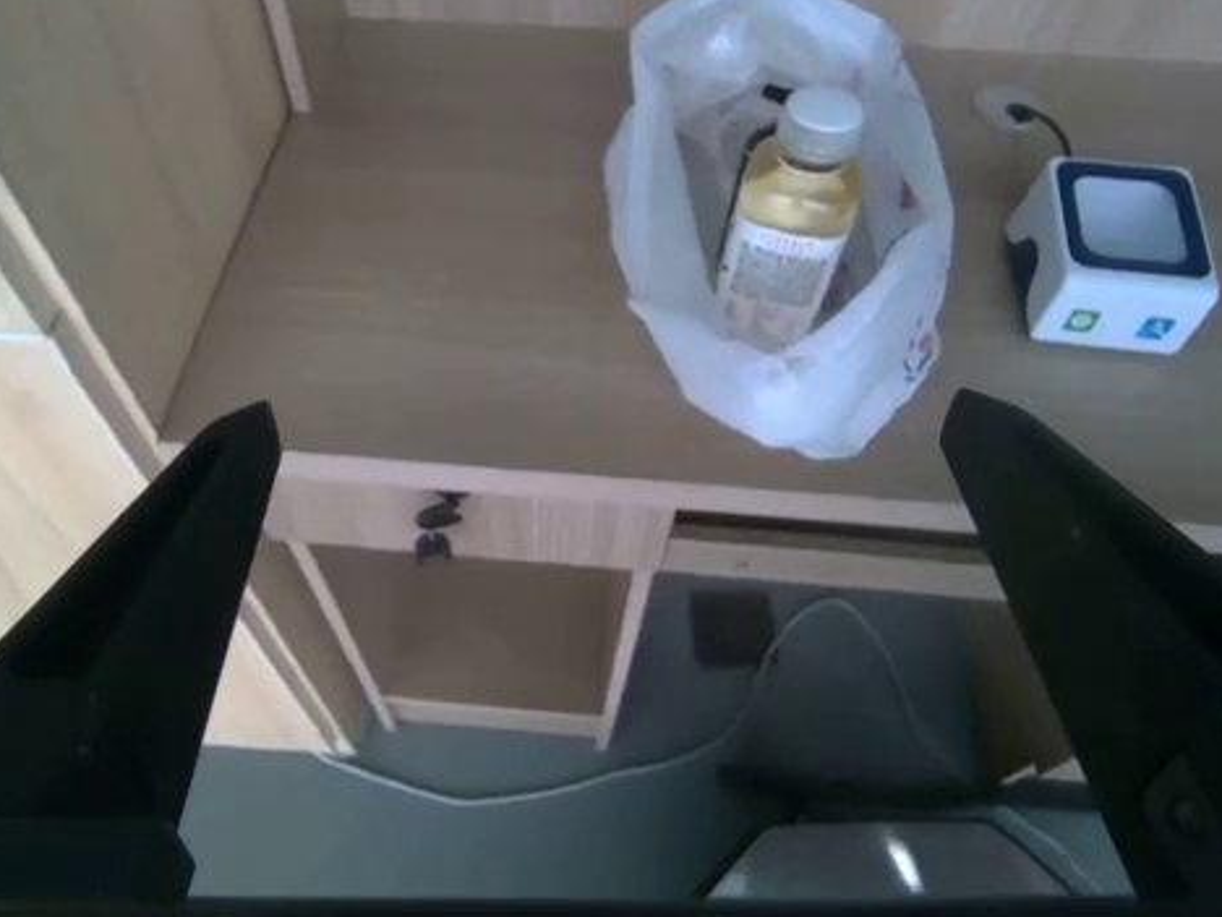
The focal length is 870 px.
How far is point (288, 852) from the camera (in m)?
1.056
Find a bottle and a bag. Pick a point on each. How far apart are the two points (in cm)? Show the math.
Bottle: pixel (792, 223), depth ≈ 43.8 cm
Bag: pixel (750, 32), depth ≈ 60.3 cm
Gap across the image ≈ 18.3 cm
Depth gap = 60.3 − 43.8 = 16.5 cm
Straight-line distance = √(gap across the image² + depth gap²) = √(18.3² + 16.5²) = 24.6 cm
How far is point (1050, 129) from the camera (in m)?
0.682
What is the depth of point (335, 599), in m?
0.789
